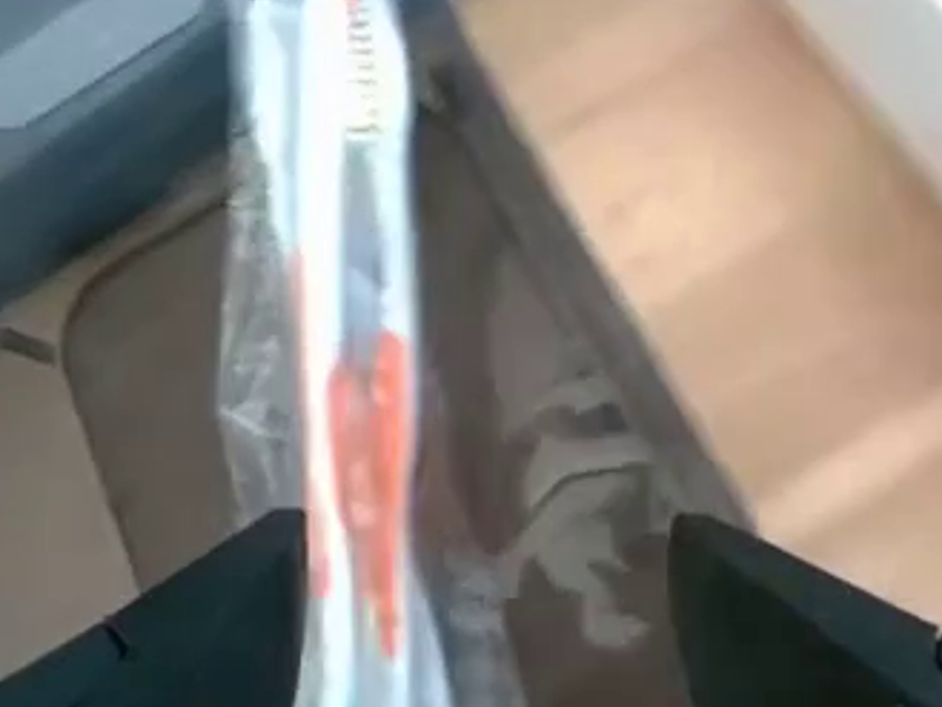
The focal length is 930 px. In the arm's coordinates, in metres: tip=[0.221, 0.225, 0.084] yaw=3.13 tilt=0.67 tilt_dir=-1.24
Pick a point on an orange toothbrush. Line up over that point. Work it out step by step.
Orange toothbrush: at (350, 296)
Spot straight below the gripper: (563, 595)
Offset right in the picture: about -0.028 m
Offset up in the picture: about 0.048 m
Picture right, in the arm's axes = (cos(yaw), sin(yaw)) = (cos(3.13), sin(3.13)) = (-1.000, 0.012)
Picture up, in the arm's axes = (-sin(yaw), cos(yaw)) = (-0.012, -1.000)
Move = offset right * picture right + offset up * picture up = -0.028 * (-1.000, 0.012) + 0.048 * (-0.012, -1.000) = (0.027, -0.048) m
New position = tip + move = (0.221, 0.225) + (0.027, -0.048) = (0.248, 0.177) m
Distance to move = sqrt(0.027^2 + (-0.048)^2) = 0.055 m
Lined up before the move (within 0.02 m)? 0.055 >= 0.02, so no
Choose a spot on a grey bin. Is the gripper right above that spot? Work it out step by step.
Grey bin: at (52, 241)
Spot straight below the gripper: (563, 595)
Offset right in the picture: about -0.125 m
Offset up in the picture: about 0.092 m
Picture right, in the arm's axes = (cos(yaw), sin(yaw)) = (cos(3.13), sin(3.13)) = (-1.000, 0.012)
Picture up, in the arm's axes = (-sin(yaw), cos(yaw)) = (-0.012, -1.000)
Move = offset right * picture right + offset up * picture up = -0.125 * (-1.000, 0.012) + 0.092 * (-0.012, -1.000) = (0.124, -0.093) m
New position = tip + move = (0.221, 0.225) + (0.124, -0.093) = (0.345, 0.132) m
Distance to move = sqrt(0.124^2 + (-0.093)^2) = 0.155 m
Lined up (within 0.02 m)? 0.155 >= 0.02, so no
